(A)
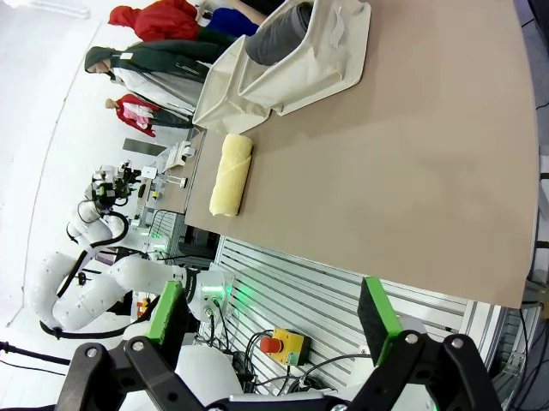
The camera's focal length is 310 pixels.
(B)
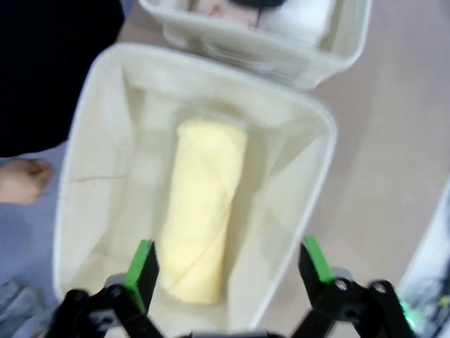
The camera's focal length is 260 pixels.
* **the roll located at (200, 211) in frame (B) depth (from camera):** 27.1cm
